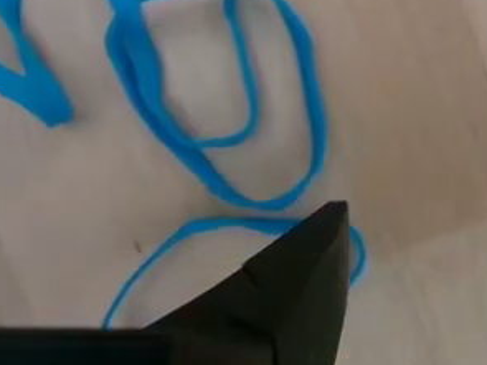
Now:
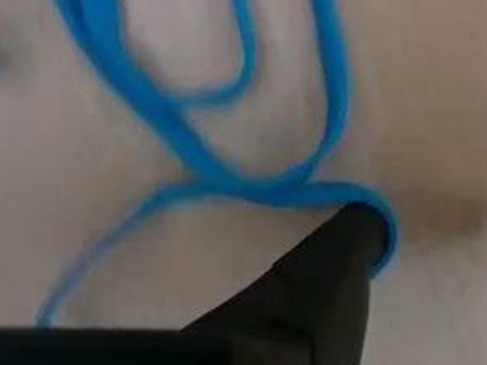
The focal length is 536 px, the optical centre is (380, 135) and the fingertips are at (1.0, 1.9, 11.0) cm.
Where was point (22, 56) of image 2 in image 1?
[93, 115]
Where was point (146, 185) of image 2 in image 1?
[180, 210]
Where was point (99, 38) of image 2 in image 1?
[148, 102]
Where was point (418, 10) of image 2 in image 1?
[378, 74]
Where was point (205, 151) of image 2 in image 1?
[222, 180]
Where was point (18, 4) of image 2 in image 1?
[92, 76]
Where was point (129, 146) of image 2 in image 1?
[168, 179]
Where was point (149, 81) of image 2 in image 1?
[181, 130]
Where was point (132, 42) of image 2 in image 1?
[171, 103]
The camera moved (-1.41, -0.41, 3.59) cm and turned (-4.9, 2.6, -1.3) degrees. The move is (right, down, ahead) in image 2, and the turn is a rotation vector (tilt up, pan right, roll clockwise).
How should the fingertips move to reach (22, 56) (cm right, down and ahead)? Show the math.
Same point in image 1: (93, 115)
Lens distortion: small
Without the rotation = (93, 115) rotated by (4.9, -2.6, 1.3) degrees = (60, 61)
Parallax in x = 60 - 22 = 38 px
Pixels from centre = 60 - 380 = -320 px
Depth = (focal length · move right - pixels from centre · move ahead) / parallax = (536 · (-1.41) - (-320) · 3.59) / 38 = (-755.76 - (-1148.8)) / 38 = 393.04 / 38 = 10.3 cm
Right of the camera = (x - centre x) · depth / focal length = (22 - 380) · 10.3 / 536 = -6.9 cm
Down from the camera = (y - centre y) · depth / focal length = (56 - 135) · 10.3 / 536 = -1.5 cm
From the fingertips = (right, down, depth) - fingertips = (-6.9, -1.5, 10.3) - (1.0, 1.9, 11.0) = (-7.9, -3.4, -0.7) cm
Would closing now pinch that exact spot? no
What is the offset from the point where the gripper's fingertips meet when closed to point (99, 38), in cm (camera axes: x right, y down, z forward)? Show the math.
Same point in image 1: (148, 102)
Lens distortion: small
Without the rotation = (148, 102) rotated by (4.9, -2.6, 1.3) degrees = (117, 49)
Parallax in x = 117 - 99 = 18 px
Pixels from centre = 117 - 380 = -263 px
Depth = (focal length · move right - pixels from centre · move ahead) / parallax = (536 · (-1.41) - (-263) · 3.59) / 18 = (-755.76 - (-944.17)) / 18 = 188.41 / 18 = 10.5 cm
Right of the camera = (x - centre x) · depth / focal length = (99 - 380) · 10.5 / 536 = -5.5 cm
Down from the camera = (y - centre y) · depth / focal length = (38 - 135) · 10.5 / 536 = -1.9 cm
From the fingertips = (right, down, depth) - fingertips = (-5.5, -1.9, 10.5) - (1.0, 1.9, 11.0) = (-6.5, -3.8, -0.5) cm
Would closing now pinch that exact spot? no
